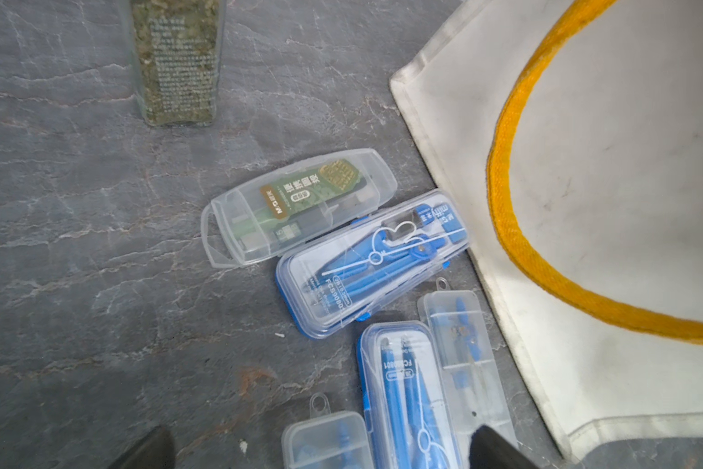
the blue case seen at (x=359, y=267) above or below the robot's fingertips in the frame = above
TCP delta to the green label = left 0.012 m, up 0.040 m and forward 0.126 m
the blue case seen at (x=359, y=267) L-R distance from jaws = right 0.022 m
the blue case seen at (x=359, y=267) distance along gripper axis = 0.106 m
